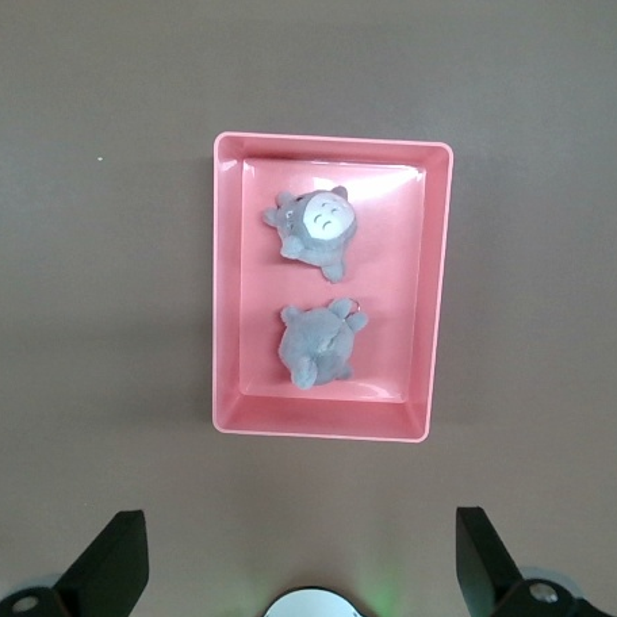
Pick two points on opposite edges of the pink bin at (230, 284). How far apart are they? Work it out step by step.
Real size: about 32.4 cm
Edges: (319, 436), (334, 138)
Size in the image = sqrt((334 - 319)^2 + (436 - 138)^2) = 298 px
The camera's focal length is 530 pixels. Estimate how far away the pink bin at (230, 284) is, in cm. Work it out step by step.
Depth = focal length * real size / size in the image = 530 * 32.4 / 298 = 57.6 cm
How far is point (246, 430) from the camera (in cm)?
58.6
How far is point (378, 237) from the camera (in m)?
0.638
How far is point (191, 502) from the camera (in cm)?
71.0
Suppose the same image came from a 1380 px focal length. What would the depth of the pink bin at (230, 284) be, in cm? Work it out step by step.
Depth = focal length * real size / size in the image = 1380 * 32.4 / 298 = 150.0 cm
